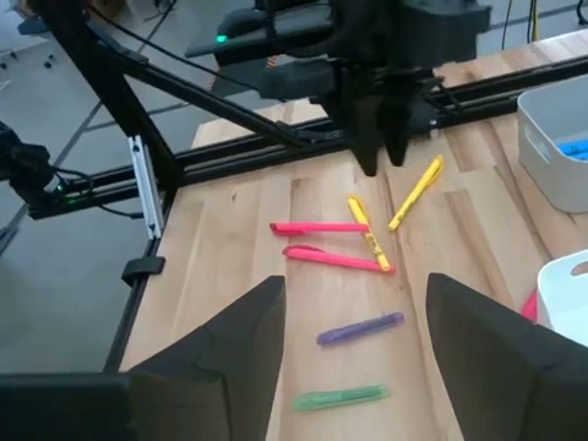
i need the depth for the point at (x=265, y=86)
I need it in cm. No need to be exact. Somewhere near 28 cm.
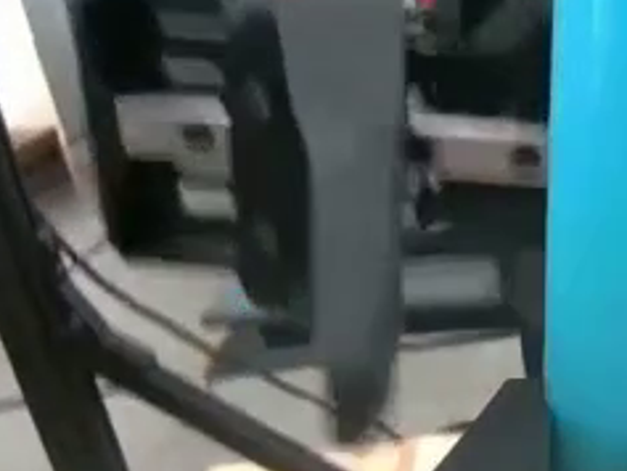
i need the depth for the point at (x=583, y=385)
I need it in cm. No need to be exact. Somewhere near 9 cm.
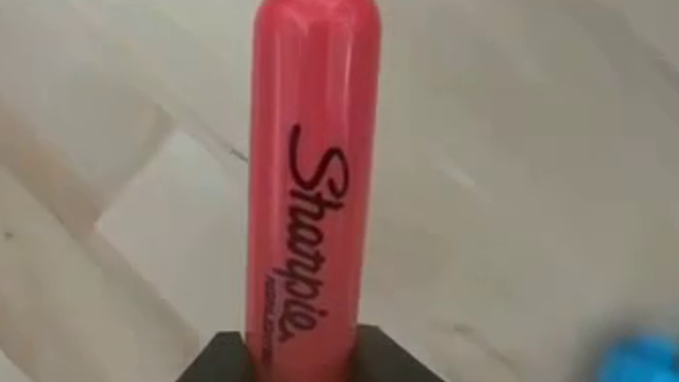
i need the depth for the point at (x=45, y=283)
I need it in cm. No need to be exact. Somewhere near 19 cm.
